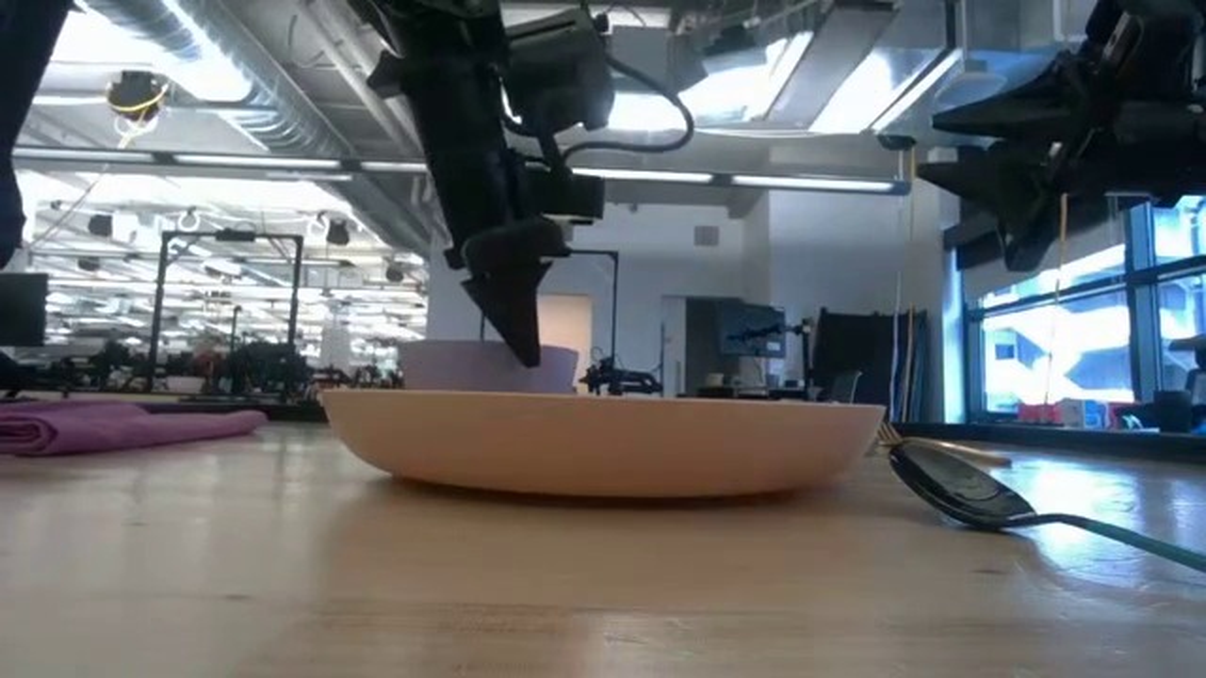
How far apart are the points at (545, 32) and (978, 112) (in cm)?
27.8
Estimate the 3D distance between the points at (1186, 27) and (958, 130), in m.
0.11
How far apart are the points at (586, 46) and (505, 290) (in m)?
0.17
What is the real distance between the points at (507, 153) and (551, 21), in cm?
9.5
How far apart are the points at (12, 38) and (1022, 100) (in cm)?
63.1
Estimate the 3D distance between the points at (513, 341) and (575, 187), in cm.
11.4
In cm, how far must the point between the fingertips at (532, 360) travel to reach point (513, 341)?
2.5
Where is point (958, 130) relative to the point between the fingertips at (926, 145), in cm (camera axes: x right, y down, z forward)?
0.8, -0.2, -2.4
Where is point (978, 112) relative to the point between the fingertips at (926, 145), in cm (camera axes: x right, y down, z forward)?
1.7, -1.2, -3.0
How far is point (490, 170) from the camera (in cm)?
39.5
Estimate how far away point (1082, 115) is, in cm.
34.6
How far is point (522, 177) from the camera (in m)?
0.40
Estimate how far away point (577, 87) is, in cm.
39.5
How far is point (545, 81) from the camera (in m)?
0.39
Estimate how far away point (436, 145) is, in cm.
39.1
